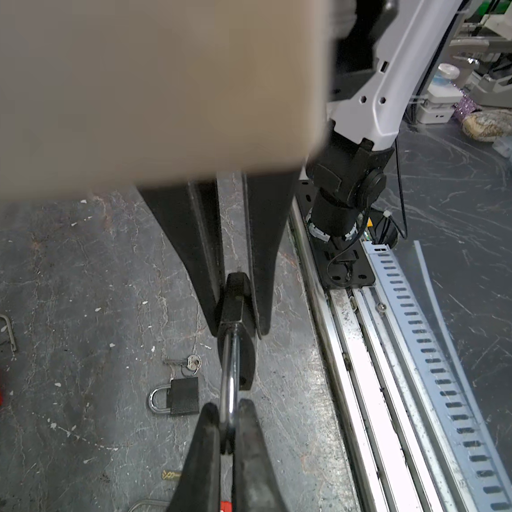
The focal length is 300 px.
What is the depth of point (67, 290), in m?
0.383
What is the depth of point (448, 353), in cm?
34.1
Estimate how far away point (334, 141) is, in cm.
32.9
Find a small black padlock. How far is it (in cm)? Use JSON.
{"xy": [182, 388], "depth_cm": 30.3}
